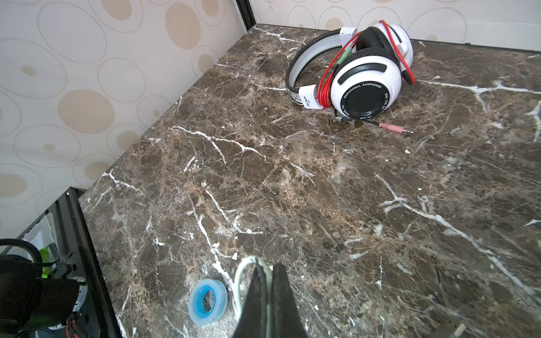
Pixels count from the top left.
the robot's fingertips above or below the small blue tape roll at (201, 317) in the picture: Above.
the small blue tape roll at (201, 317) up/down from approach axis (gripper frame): 18.8 cm down.
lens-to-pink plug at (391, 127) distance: 30.1 cm.
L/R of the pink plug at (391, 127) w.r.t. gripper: Right.
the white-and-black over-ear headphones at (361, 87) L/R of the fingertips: Right.
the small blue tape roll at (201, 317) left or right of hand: Left.
